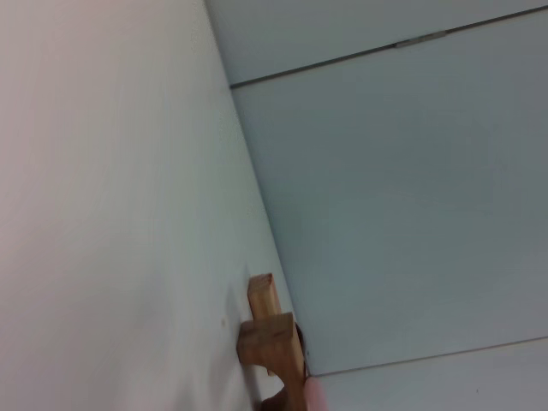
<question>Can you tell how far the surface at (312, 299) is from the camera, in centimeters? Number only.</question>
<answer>61.9</answer>
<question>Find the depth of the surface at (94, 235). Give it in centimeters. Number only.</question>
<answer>13.3</answer>
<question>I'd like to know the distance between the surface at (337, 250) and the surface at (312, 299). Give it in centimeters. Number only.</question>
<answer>7.3</answer>
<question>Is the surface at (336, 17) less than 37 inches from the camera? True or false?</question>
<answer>true</answer>
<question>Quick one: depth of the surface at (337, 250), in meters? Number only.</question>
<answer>0.587</answer>
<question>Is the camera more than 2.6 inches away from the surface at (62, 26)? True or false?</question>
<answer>true</answer>
